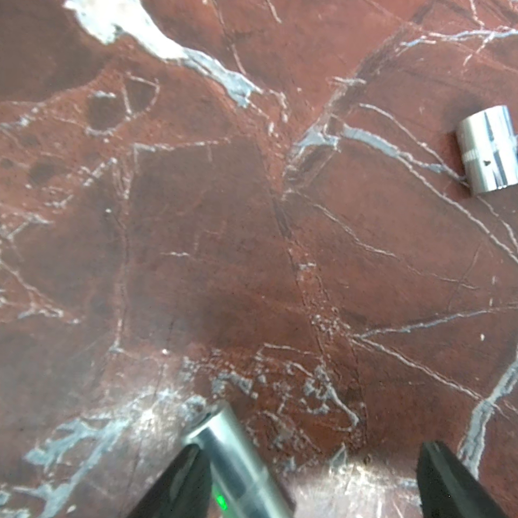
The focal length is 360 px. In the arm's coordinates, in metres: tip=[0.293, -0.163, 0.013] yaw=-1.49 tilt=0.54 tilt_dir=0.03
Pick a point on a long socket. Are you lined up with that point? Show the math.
Long socket: at (245, 490)
Going straight down, the gripper lands at: (312, 447)
Gap right in the image ≈ -0.016 m
Gap up in the image ≈ -0.005 m
Image right, in the arm's axes = (cos(yaw), sin(yaw)) = (cos(-1.49), sin(-1.49)) = (0.081, -0.997)
Image up, in the arm's axes = (-sin(yaw), cos(yaw)) = (0.997, 0.081)
Move = gap right · image right + gap up · image up = -0.016 · (0.081, -0.997) + (-0.005) · (0.997, 0.081) = (-0.006, 0.016) m
Goal = tip + move = (0.293, -0.163) + (-0.006, 0.016) = (0.287, -0.147) m
Distance to move = √((-0.006)² + 0.016²) = 0.017 m
Lined up (within 0.02 m)? 0.017 < 0.02, so yes
